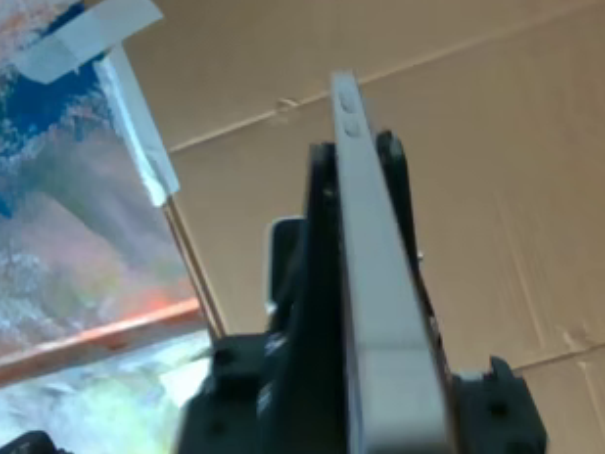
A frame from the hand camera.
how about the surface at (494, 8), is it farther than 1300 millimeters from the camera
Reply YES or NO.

NO

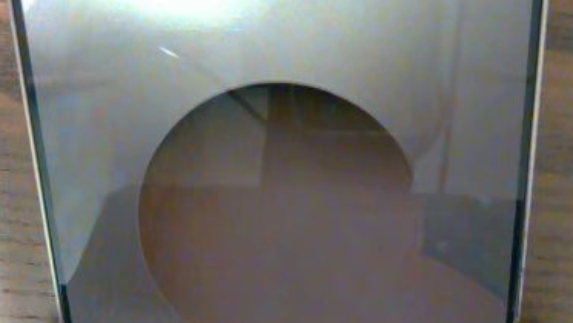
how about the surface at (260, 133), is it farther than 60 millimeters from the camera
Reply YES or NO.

YES

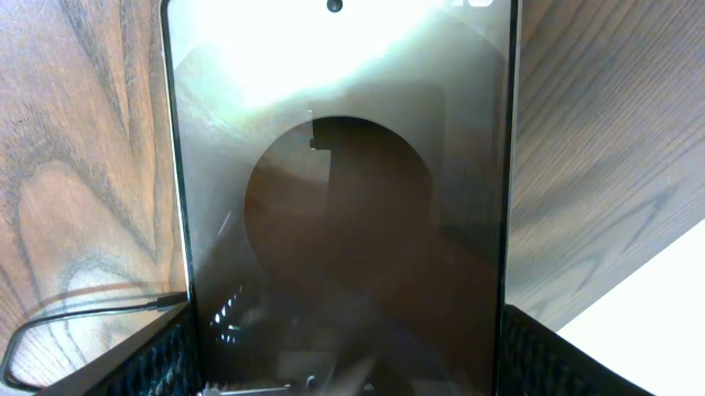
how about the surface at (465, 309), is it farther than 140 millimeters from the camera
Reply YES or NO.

NO

